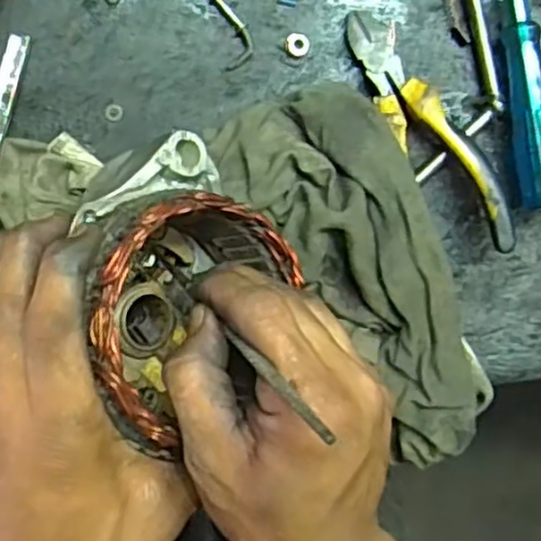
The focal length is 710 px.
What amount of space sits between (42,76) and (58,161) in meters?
0.051

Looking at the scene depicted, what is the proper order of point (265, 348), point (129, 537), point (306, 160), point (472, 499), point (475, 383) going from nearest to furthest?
point (265, 348), point (129, 537), point (306, 160), point (475, 383), point (472, 499)

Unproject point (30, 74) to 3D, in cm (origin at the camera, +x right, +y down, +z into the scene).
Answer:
(-13.7, -11.3, 40.1)

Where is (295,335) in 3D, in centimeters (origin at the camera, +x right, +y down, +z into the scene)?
(1.0, 2.4, 27.7)

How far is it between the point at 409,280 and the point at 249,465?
158 mm

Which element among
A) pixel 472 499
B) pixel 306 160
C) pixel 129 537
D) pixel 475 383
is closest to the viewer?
pixel 129 537

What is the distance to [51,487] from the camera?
27.8cm

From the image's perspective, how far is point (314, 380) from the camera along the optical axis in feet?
0.863

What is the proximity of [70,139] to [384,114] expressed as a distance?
7.01 inches

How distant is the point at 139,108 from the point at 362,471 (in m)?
0.243

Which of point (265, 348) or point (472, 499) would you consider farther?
point (472, 499)

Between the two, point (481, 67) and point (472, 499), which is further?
point (472, 499)

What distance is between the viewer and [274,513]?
27.2 centimetres

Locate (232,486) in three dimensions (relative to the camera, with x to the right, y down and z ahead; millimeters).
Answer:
(-14, 80, 277)

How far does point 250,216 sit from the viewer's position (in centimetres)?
33.6

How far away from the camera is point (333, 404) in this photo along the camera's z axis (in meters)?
0.261

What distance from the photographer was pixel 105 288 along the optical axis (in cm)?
28.5

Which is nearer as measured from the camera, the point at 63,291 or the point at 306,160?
the point at 63,291

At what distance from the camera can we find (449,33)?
40.9 cm

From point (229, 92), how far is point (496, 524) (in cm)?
125.8

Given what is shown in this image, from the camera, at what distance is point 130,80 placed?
407mm

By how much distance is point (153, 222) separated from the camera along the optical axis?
11.81 inches

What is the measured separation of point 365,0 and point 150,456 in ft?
0.898
